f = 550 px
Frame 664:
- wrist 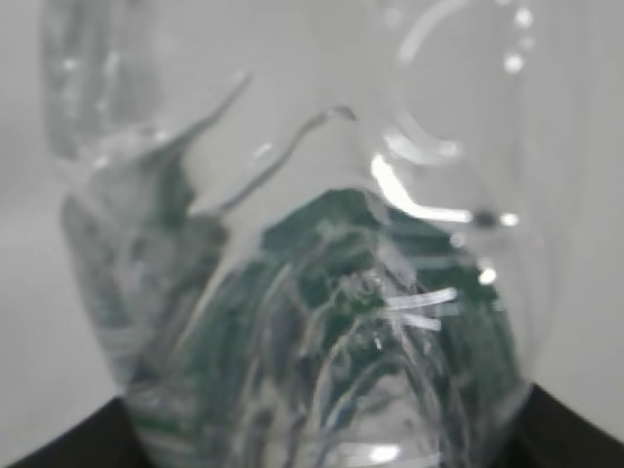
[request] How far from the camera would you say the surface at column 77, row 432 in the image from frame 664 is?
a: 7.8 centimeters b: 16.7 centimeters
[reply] a
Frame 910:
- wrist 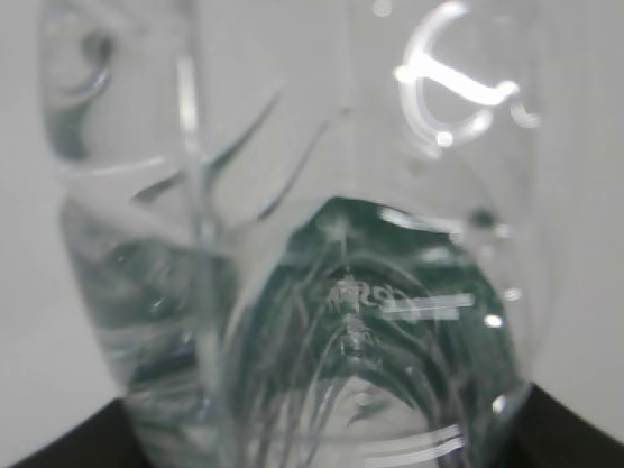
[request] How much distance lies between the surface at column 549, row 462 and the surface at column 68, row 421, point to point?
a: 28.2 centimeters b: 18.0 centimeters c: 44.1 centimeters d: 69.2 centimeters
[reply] a
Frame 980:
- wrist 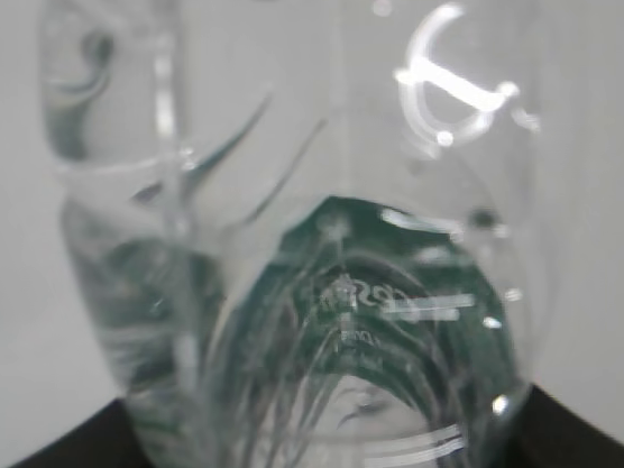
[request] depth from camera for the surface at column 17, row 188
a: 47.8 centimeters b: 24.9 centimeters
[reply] b
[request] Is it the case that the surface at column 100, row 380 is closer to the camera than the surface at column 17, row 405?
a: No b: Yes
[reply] a
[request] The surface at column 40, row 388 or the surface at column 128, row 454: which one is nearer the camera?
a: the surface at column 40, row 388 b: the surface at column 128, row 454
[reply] b
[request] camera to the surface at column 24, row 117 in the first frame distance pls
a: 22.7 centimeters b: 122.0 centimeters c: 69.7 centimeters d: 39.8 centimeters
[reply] a
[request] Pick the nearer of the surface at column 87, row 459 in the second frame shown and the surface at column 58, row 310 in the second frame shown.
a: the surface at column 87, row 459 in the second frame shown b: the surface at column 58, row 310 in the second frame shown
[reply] a
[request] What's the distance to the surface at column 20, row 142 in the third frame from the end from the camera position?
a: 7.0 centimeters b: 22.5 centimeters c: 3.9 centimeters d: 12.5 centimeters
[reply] b
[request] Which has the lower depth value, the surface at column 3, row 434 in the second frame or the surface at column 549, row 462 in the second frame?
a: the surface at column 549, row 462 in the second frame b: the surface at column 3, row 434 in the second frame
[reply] a
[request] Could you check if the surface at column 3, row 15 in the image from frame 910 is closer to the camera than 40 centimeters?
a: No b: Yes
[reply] b
